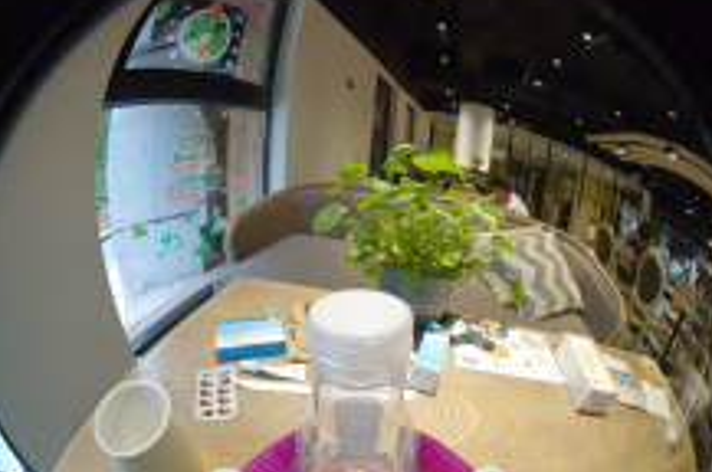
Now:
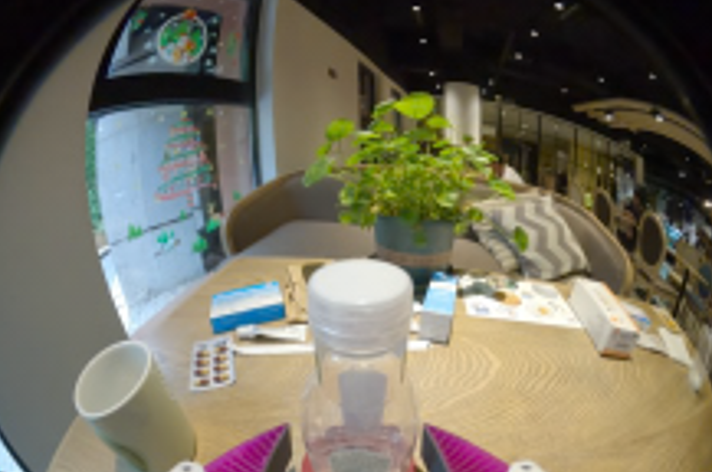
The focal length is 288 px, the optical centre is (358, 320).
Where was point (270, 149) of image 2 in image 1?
[281, 157]
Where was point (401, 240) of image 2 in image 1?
[402, 289]
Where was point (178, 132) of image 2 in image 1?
[192, 132]
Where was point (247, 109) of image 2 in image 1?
[262, 114]
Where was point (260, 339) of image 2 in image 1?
[262, 375]
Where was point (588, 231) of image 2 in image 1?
[587, 270]
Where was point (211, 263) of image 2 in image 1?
[211, 262]
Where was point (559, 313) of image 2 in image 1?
[543, 366]
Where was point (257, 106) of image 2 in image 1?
[272, 112]
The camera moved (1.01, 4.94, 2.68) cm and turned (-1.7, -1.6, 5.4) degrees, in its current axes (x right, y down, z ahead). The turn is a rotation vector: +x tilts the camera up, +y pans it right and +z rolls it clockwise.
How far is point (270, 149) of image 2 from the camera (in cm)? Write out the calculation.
In image 1: (281, 157)
Lens distortion: too large to triangulate
Estimated depth: about 144.5 cm
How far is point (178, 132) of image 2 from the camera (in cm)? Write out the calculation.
In image 1: (192, 132)
Lens distortion: too large to triangulate
Estimated depth: about 84.6 cm
